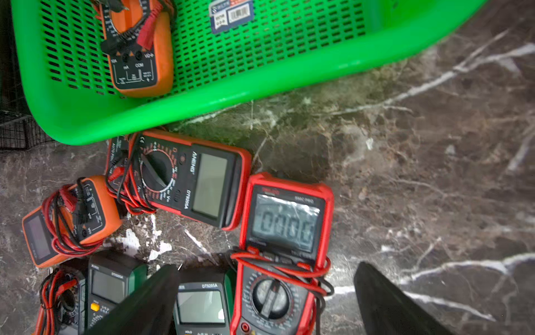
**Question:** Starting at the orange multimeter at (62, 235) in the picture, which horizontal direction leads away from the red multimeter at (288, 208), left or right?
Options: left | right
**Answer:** left

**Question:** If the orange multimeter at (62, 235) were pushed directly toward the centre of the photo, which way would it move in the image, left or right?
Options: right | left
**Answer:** right

